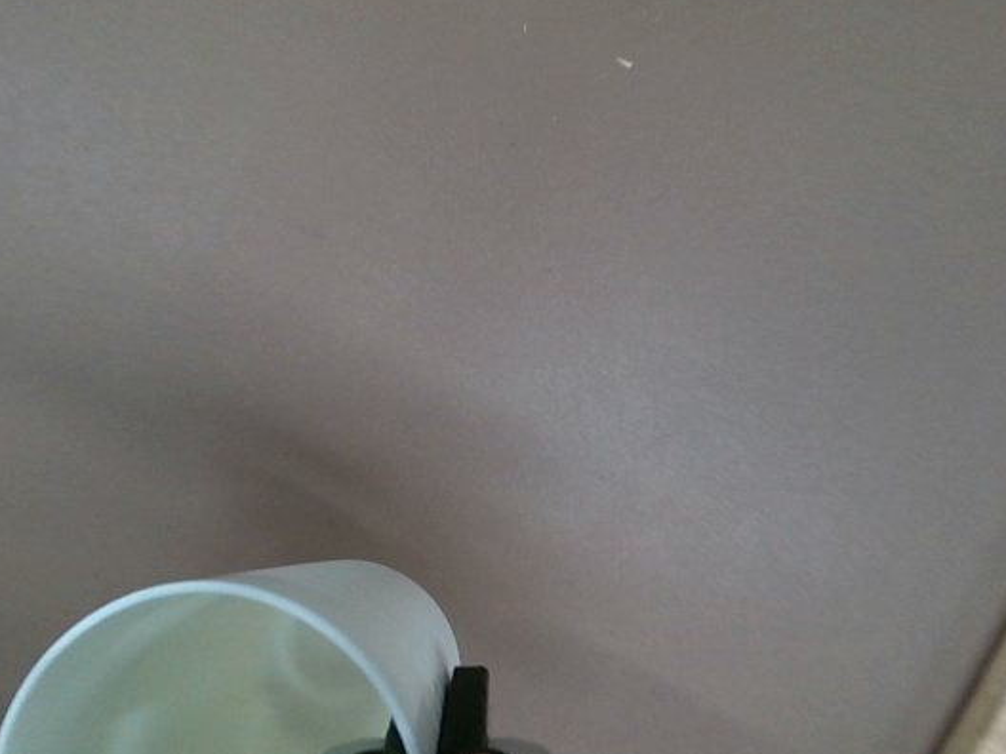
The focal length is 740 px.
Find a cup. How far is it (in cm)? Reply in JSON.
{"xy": [189, 680], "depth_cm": 17.7}
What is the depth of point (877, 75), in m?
0.27
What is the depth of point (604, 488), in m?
0.27
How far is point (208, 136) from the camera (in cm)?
27.2
